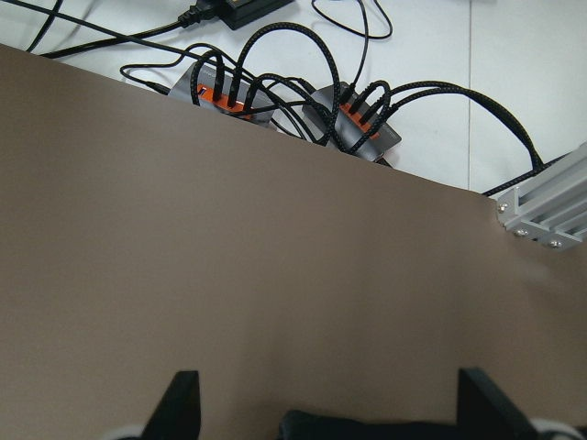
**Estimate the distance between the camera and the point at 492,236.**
36.3 cm.

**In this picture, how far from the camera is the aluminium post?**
34.1 cm.

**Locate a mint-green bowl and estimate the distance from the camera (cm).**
Not in view.

